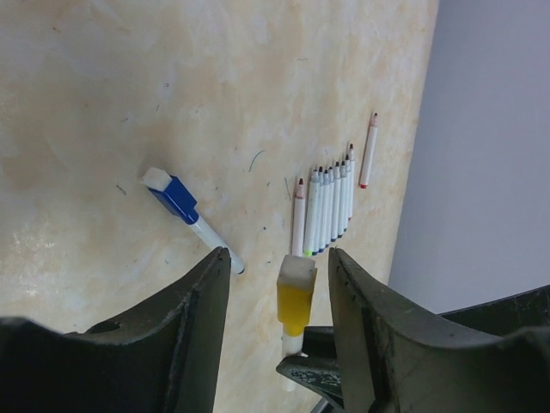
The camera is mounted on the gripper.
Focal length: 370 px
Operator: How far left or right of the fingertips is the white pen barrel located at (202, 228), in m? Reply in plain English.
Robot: Measured sideways from the fingers, the position of the white pen barrel located at (202, 228) is 0.044 meters to the left.
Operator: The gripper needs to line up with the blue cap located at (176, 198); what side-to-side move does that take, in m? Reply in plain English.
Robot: The side offset from the fingertips to the blue cap located at (176, 198) works out to 0.052 meters to the left.
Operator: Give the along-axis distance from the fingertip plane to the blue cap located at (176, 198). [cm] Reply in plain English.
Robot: The along-axis distance from the fingertips to the blue cap located at (176, 198) works out to 4.3 centimeters.
